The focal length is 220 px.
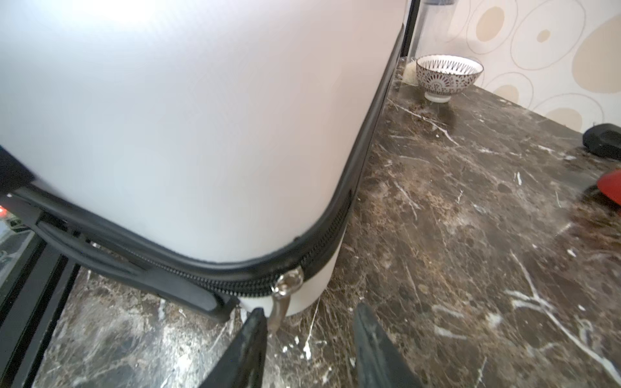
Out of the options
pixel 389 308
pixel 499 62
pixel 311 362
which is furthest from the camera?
pixel 499 62

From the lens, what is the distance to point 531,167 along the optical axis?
301 mm

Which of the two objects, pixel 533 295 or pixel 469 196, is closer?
pixel 533 295

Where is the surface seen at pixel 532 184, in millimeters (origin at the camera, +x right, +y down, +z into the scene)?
(287, -9, 278)

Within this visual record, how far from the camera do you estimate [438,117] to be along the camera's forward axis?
1.303 ft

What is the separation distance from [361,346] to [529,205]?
0.982ft

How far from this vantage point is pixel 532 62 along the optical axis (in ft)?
1.395

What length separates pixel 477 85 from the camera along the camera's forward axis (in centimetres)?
52.4

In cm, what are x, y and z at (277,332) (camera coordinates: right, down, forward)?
(-2.5, 10.4, 17.4)

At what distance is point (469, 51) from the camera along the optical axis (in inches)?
20.76

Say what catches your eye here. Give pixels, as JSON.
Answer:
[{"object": "black zipper band", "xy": [327, 240]}, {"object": "black side handle", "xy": [117, 259]}]

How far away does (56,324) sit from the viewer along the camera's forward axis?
183mm

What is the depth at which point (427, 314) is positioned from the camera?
0.180 metres

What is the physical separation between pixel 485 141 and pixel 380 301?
314mm

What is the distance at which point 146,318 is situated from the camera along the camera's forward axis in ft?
0.604

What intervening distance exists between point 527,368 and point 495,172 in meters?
0.220

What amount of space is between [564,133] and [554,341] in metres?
0.357

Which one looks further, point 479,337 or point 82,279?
point 82,279
